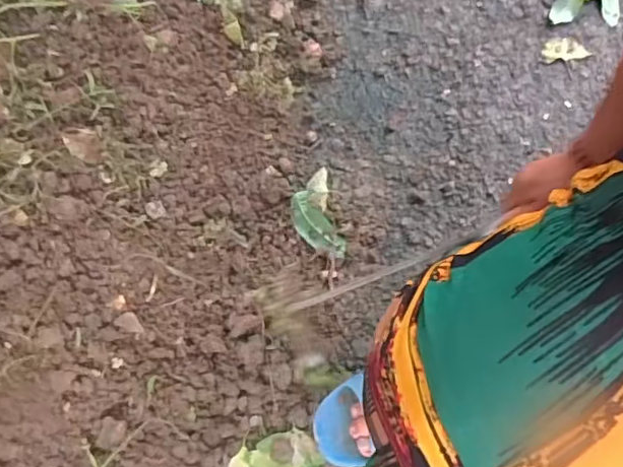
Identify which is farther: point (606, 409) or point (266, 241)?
point (266, 241)

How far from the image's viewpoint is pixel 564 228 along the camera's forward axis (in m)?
0.201

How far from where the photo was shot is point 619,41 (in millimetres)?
717

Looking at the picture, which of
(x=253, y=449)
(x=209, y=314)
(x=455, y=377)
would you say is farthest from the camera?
(x=209, y=314)

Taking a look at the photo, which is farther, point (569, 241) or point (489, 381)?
point (569, 241)

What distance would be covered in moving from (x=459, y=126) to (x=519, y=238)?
50.7 cm

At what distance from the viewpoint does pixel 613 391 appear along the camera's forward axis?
0.157m

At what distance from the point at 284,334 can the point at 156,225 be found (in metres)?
0.181

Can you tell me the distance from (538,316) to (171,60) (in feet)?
2.037

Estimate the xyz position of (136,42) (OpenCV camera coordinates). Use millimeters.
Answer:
(-194, -213, 701)

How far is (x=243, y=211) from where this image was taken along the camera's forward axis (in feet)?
2.173

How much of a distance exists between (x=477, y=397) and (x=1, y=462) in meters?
0.532

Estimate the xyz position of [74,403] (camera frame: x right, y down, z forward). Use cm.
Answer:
(-22.4, 16.5, 57.2)

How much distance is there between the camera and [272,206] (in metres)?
0.666

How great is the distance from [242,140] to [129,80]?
13.6cm

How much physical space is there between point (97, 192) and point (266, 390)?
268 mm

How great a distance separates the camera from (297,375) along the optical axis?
1.923 feet

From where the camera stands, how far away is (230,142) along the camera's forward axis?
2.228 feet

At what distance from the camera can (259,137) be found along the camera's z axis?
2.260ft

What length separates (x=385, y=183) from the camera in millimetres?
671

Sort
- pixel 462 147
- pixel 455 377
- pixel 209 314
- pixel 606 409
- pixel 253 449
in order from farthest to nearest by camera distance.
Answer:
pixel 462 147 → pixel 209 314 → pixel 253 449 → pixel 455 377 → pixel 606 409

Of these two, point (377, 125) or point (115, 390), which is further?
point (377, 125)

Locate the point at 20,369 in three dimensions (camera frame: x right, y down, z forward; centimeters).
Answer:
(-27.4, 13.1, 57.7)
